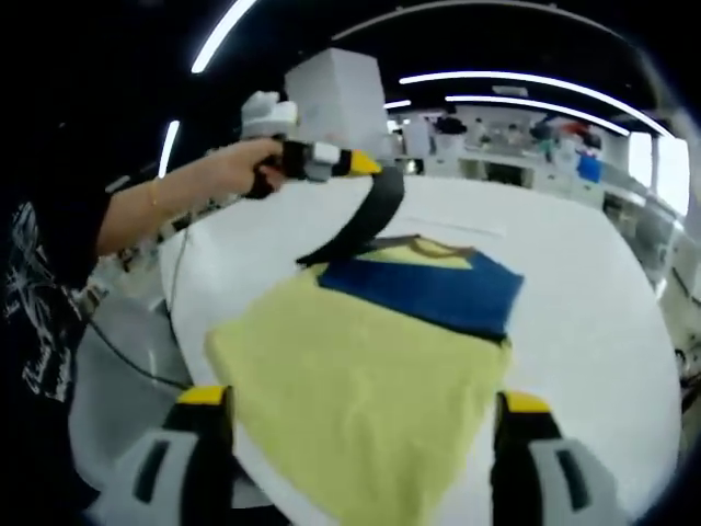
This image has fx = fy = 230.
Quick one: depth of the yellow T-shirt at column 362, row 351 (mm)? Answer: 257 mm
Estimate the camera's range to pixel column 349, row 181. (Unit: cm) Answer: 121.8 cm
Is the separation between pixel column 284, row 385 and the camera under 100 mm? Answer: no
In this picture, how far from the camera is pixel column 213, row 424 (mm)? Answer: 64 mm
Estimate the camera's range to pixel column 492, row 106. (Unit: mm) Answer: 4081 mm
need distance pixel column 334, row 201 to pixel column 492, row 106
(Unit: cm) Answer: 666.1 cm
